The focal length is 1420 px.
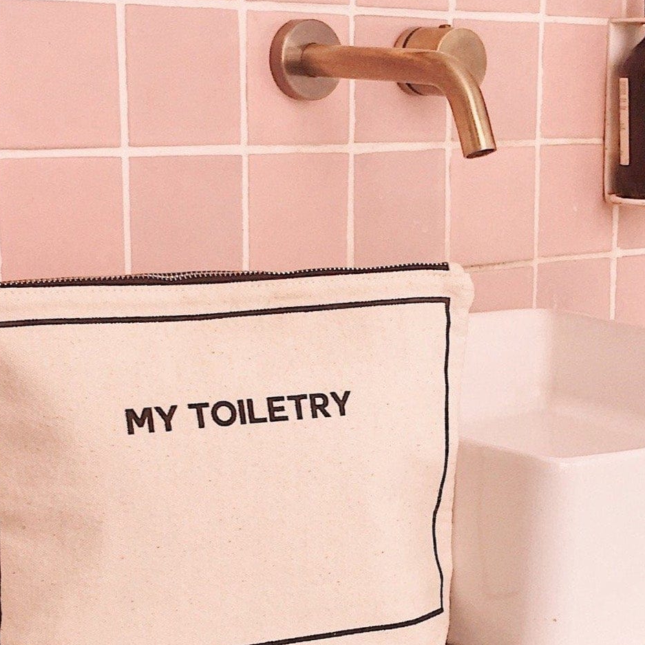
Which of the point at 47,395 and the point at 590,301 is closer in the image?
the point at 47,395

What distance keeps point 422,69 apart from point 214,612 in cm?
42

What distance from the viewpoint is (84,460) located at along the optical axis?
68 cm

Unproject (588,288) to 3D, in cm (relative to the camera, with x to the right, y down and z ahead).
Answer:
(25, -3, 131)

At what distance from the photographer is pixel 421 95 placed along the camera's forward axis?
3.86ft

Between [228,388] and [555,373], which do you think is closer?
[228,388]

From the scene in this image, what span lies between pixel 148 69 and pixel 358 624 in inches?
18.7

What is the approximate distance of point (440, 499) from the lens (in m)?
0.76

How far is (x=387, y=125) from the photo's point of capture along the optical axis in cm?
117

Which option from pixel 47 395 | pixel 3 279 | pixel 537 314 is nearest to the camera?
pixel 47 395

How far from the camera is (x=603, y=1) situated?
1269 millimetres

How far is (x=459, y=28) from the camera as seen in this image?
115 cm

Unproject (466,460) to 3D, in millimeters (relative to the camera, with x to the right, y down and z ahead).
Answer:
(78, 74, 773)

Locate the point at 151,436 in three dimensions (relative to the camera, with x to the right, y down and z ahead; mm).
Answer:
(-80, 53, 691)

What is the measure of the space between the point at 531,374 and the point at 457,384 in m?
0.44

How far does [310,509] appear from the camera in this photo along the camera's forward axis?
0.72m

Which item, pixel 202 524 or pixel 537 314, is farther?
pixel 537 314

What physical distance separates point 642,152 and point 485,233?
6.4 inches

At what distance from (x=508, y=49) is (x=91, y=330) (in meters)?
0.64

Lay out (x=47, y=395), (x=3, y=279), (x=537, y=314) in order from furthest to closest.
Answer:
(x=537, y=314) → (x=3, y=279) → (x=47, y=395)

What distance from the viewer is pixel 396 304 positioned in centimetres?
75

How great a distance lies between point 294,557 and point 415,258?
525 millimetres

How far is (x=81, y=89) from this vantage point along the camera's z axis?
1016 millimetres
